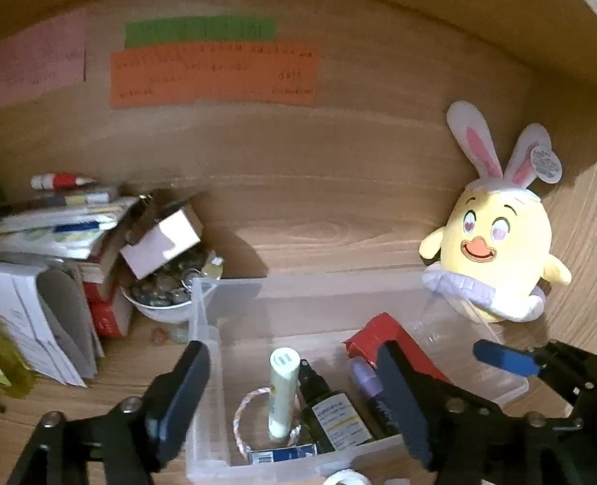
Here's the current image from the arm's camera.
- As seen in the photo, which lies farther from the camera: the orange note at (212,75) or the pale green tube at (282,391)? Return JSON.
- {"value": "orange note"}
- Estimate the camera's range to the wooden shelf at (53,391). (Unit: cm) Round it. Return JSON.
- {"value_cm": 19}
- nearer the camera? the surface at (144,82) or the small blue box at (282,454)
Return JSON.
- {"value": "small blue box at (282,454)"}
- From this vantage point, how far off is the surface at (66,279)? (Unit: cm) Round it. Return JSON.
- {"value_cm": 18}
